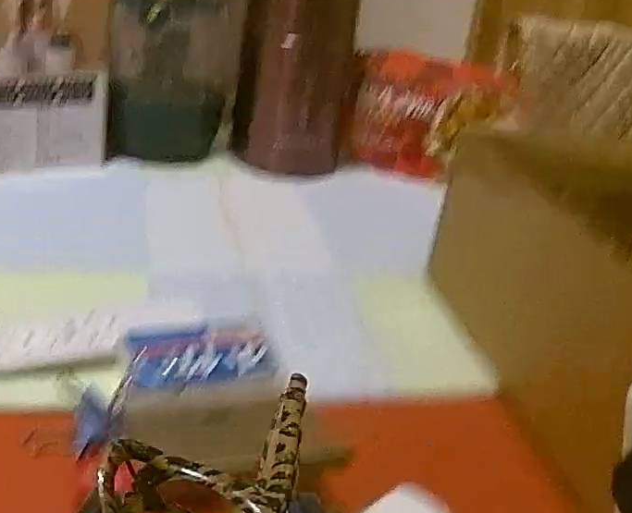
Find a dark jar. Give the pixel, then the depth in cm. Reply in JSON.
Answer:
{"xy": [167, 76], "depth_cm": 61.4}

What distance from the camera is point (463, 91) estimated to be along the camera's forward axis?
69.8cm

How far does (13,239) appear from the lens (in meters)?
0.488

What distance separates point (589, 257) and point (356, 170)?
406mm

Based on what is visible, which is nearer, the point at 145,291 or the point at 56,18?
the point at 145,291

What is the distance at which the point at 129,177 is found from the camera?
0.614m

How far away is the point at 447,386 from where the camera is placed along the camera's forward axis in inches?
16.71

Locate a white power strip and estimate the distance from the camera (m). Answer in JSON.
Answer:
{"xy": [42, 344], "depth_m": 0.368}

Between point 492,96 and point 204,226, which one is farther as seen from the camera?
point 492,96

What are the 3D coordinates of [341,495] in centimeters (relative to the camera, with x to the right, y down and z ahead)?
(1.5, 11.9, 33.1)

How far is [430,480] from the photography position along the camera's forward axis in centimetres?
35.2

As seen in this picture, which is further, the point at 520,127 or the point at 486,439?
the point at 520,127

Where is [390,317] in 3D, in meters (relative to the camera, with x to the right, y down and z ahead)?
(0.053, 0.042, 0.485)

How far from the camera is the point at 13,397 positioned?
344 mm

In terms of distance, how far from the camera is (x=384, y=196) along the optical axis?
671 millimetres

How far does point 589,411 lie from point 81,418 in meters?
0.264

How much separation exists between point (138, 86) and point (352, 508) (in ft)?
1.448

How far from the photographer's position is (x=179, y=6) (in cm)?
59.3

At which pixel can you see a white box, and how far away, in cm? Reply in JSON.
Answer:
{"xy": [32, 67], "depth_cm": 55.0}

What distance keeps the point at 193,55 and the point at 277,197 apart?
15.4 cm

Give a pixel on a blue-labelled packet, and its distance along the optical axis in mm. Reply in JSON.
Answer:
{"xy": [199, 358], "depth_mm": 358}

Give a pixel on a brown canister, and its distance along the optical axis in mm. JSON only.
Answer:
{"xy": [301, 71], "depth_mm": 631}
